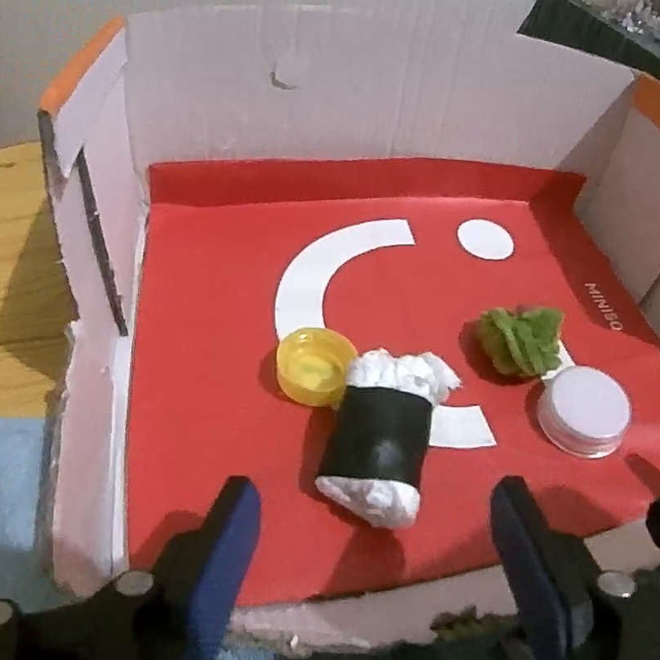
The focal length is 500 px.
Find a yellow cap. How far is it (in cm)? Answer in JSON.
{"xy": [314, 365], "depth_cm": 18.4}
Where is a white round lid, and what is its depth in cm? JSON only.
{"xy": [585, 404], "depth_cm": 19.1}
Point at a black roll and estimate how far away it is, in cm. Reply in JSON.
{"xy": [380, 439], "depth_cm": 15.7}
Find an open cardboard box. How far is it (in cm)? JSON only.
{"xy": [210, 61], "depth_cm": 19.1}
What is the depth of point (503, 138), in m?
0.258
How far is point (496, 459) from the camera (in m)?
0.183
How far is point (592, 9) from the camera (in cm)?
85.6
